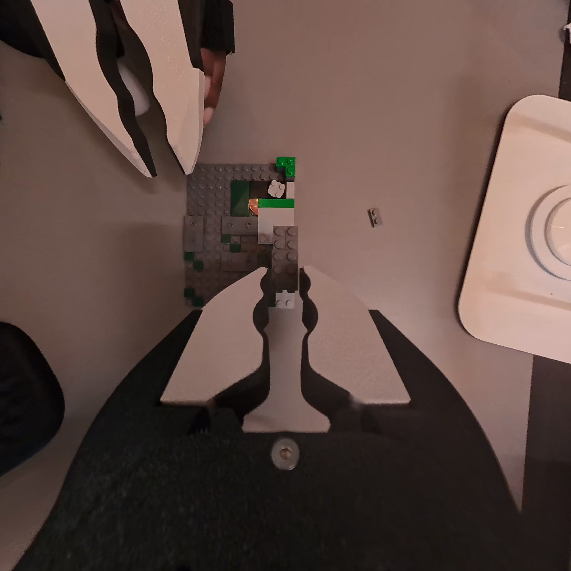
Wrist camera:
**Question:** is the stepped grey tower at pixel (285,247) more distant from the lens than the point at (351,47)
**Answer:** No

**Question:** Give me the depth of the point at (456,252). (in mm)
**Answer:** About 219mm from the camera.

**Question:** Let me know the depth of the point at (519,51). (in mm)
**Answer:** Close to 220mm.

